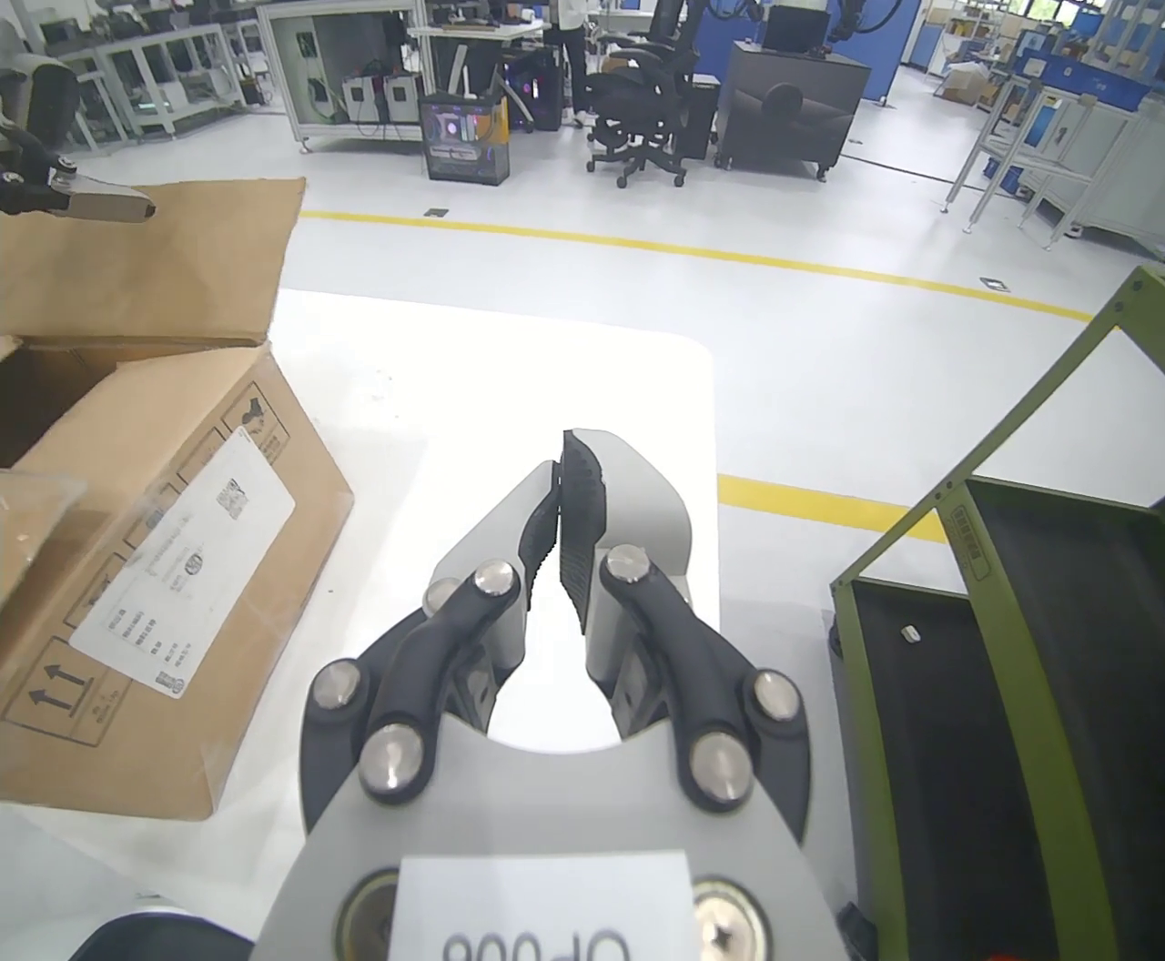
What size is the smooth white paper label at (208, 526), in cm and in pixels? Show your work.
True span ≈ 13.3 cm
Edges: (121, 673), (257, 446)
Span in pixels = √((257 - 121)² + (673 - 446)²) = 265 px
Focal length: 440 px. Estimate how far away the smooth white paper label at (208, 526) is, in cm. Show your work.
Depth = focal length · true span / span in pixels = 440 · 13.3 / 265 = 22.1 cm
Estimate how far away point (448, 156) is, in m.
2.63
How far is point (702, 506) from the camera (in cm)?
38.6
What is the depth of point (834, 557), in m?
1.08
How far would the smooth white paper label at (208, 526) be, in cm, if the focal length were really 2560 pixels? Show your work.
Depth = focal length · true span / span in pixels = 2560 · 13.3 / 265 = 128.5 cm
